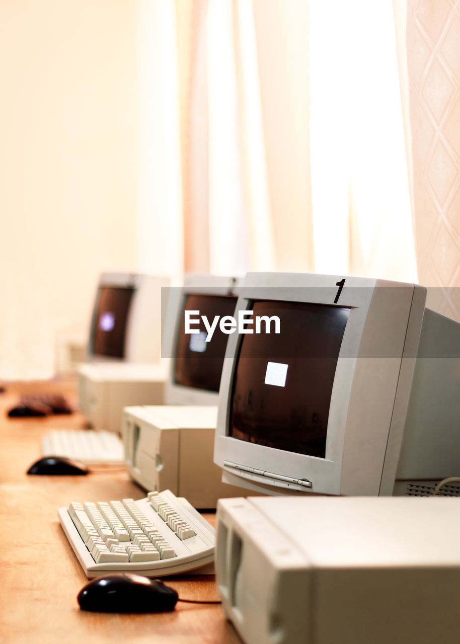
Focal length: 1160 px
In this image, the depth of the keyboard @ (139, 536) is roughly 1.61 metres.
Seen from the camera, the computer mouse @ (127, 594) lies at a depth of 1.43 metres.
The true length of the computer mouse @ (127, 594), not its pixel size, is 0.12 metres.
